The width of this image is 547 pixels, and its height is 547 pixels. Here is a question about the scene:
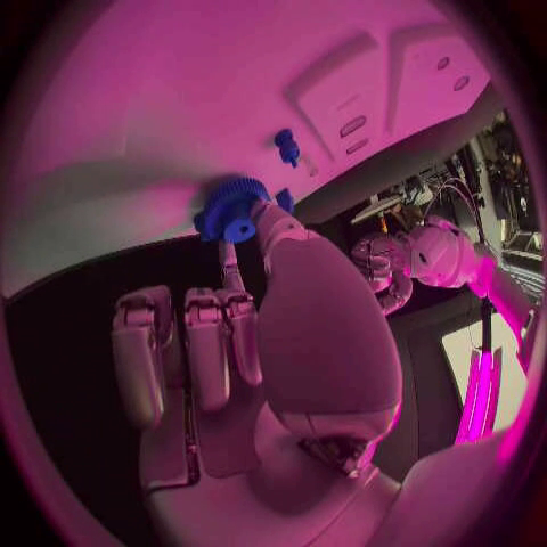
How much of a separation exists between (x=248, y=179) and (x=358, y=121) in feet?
0.31

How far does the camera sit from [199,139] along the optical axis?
0.214ft

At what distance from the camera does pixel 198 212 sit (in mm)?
137

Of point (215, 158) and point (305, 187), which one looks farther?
point (305, 187)

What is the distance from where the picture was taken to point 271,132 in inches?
3.32

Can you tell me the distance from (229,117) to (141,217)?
8.9 centimetres

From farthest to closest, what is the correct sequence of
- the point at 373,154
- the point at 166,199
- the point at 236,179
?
1. the point at 373,154
2. the point at 236,179
3. the point at 166,199

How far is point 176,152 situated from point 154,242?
4.29 inches

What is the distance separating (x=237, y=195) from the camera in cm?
11.6

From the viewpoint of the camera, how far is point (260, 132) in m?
0.08

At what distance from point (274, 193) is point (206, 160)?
106mm

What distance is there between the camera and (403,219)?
56.62 inches

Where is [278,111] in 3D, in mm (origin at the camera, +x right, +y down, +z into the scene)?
(5, -75, 69)

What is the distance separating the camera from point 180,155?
6.7cm

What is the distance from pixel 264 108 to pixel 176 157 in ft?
0.17

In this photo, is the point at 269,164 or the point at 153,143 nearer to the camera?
the point at 153,143

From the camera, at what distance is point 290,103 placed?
0.07 m

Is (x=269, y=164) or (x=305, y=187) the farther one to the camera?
(x=305, y=187)

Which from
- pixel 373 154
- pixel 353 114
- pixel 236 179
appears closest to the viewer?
pixel 353 114

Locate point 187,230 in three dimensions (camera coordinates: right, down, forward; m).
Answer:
(-0.095, -0.040, 0.159)

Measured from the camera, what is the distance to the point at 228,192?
11.3cm

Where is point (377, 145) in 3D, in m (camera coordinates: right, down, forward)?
(0.127, -0.121, 0.129)
